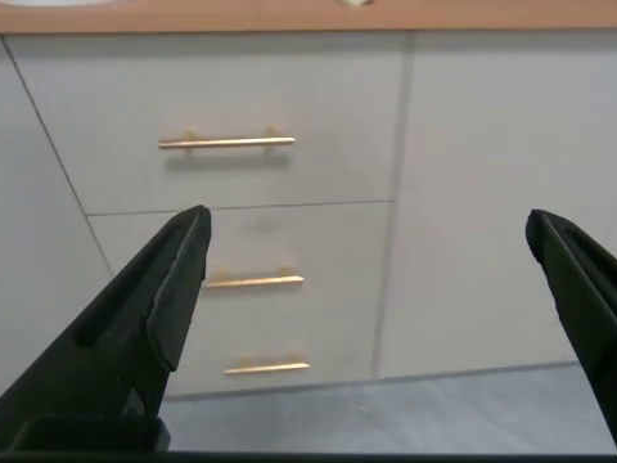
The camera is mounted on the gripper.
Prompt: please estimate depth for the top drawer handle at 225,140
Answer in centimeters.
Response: 50 centimeters.

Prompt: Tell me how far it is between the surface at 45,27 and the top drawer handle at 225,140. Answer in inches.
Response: 8 inches.

